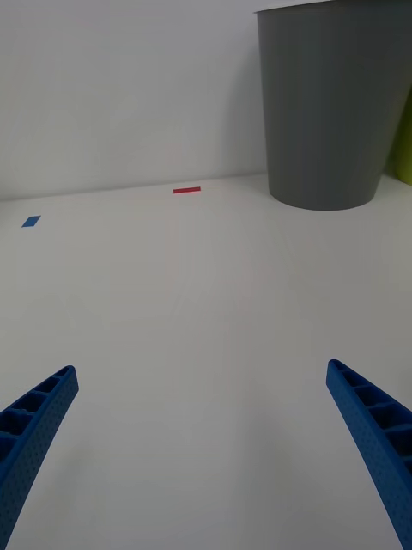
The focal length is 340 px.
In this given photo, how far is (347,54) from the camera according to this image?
34.3 cm

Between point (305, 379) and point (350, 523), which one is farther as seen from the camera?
point (305, 379)

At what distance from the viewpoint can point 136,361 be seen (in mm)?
270

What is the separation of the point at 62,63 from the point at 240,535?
1.925 feet

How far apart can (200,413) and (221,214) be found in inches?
12.24

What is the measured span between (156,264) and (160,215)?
0.432 ft

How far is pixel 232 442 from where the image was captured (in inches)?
8.23

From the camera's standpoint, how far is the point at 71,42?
471 mm

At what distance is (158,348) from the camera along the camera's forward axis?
0.916ft

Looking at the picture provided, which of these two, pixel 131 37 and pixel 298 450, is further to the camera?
pixel 131 37

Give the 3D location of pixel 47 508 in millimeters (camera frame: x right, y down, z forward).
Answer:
(-88, 129, 187)

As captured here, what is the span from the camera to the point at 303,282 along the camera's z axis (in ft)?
1.101

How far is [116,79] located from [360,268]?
0.438 m

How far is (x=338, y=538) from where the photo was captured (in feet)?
0.542

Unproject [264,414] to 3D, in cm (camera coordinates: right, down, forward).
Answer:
(4.0, 9.1, 22.3)

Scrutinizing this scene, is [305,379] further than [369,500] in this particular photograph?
Yes

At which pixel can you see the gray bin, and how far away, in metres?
(335, 112), 0.383 metres

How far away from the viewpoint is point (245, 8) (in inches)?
18.31
